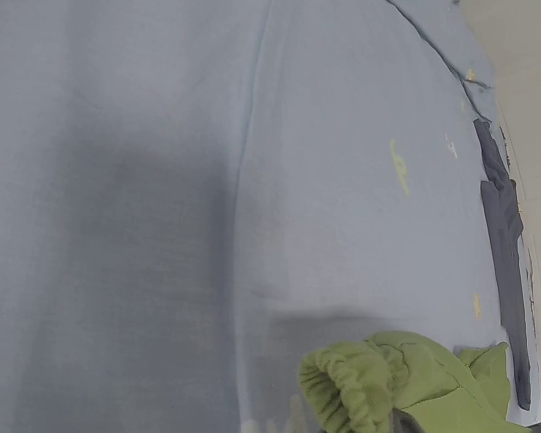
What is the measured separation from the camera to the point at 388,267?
0.613ft

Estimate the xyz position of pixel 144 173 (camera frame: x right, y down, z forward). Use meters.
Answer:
(-0.048, -0.017, 0.111)

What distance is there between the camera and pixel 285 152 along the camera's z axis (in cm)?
15.7

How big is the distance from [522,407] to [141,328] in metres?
0.712

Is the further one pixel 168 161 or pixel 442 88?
pixel 442 88

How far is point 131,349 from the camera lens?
8.9 centimetres

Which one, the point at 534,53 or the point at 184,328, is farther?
the point at 534,53

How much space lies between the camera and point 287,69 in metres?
0.178

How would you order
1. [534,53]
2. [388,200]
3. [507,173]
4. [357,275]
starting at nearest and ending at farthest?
[357,275] < [388,200] < [507,173] < [534,53]

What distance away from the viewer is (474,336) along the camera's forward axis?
0.259 metres

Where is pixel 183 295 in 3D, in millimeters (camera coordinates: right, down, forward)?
(-33, 28, 106)

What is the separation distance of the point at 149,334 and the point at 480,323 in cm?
38.3

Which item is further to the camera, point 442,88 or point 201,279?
point 442,88

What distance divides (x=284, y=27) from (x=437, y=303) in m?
0.259

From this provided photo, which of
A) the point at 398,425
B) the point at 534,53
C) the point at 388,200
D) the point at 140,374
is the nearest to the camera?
the point at 398,425

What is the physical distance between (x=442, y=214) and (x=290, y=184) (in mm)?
217

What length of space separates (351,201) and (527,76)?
134.5 cm

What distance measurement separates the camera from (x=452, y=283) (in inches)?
9.89

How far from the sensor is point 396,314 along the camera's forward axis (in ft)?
0.580

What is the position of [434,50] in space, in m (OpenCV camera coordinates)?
(0.293, -0.347, 0.467)

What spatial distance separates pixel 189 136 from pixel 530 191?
1161mm

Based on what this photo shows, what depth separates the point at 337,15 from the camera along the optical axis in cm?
24.3

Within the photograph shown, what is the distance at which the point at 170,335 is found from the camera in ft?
0.322
